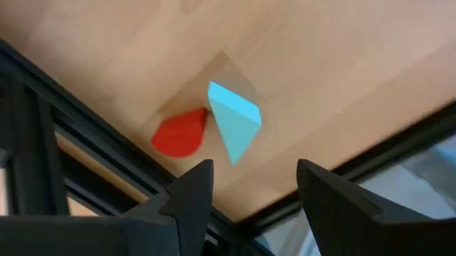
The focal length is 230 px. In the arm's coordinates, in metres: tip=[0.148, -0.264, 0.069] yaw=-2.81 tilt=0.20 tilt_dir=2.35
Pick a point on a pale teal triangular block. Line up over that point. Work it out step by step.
Pale teal triangular block: pixel (234, 128)
Where the gripper would land: (238, 118)
Offset right in the image ≈ -0.004 m
Offset up in the image ≈ -0.007 m
Image right, in the arm's axes = (cos(yaw), sin(yaw)) = (cos(-2.81), sin(-2.81)) = (-0.946, -0.326)
Image up, in the arm's axes = (-sin(yaw), cos(yaw)) = (0.326, -0.946)
Move = offset right × image right + offset up × image up = -0.004 × (-0.946, -0.326) + (-0.007) × (0.326, -0.946) = (0.002, 0.008) m
Goal = tip + move = (0.148, -0.264) + (0.002, 0.008) = (0.150, -0.256) m
Distance to move = √(0.002² + 0.008²) = 0.008 m
Already lined up (within 0.02 m)? 0.008 < 0.02, so yes
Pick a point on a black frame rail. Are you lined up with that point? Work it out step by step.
Black frame rail: pixel (85, 135)
Where the gripper would land: (238, 118)
Offset right in the image ≈ -0.113 m
Offset up in the image ≈ -0.016 m
Image right, in the arm's axes = (cos(yaw), sin(yaw)) = (cos(-2.81), sin(-2.81)) = (-0.946, -0.326)
Image up, in the arm's axes = (-sin(yaw), cos(yaw)) = (0.326, -0.946)
Move = offset right × image right + offset up × image up = -0.113 × (-0.946, -0.326) + (-0.016) × (0.326, -0.946) = (0.102, 0.052) m
Goal = tip + move = (0.148, -0.264) + (0.102, 0.052) = (0.250, -0.212) m
Distance to move = √(0.102² + 0.052²) = 0.114 m
Lined up (within 0.02 m)? 0.114 ≥ 0.02, so no
